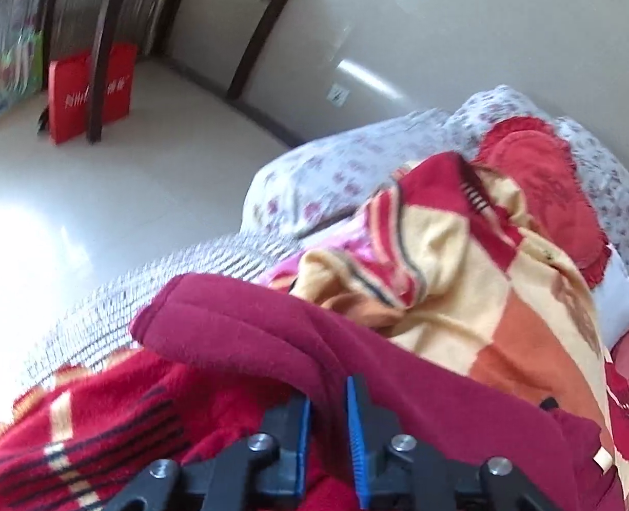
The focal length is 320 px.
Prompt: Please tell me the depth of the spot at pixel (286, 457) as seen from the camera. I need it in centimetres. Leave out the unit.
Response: 6.8

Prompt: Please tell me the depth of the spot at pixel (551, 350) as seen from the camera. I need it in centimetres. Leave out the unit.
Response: 24.7

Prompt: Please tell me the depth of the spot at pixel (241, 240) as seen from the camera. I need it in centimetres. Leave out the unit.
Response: 26.1

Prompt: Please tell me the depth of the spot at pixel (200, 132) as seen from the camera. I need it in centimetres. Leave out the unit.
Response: 119.4

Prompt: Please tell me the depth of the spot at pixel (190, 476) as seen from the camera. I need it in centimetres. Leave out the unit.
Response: 6.0

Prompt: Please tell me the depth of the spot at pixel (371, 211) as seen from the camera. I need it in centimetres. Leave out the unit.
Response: 25.9

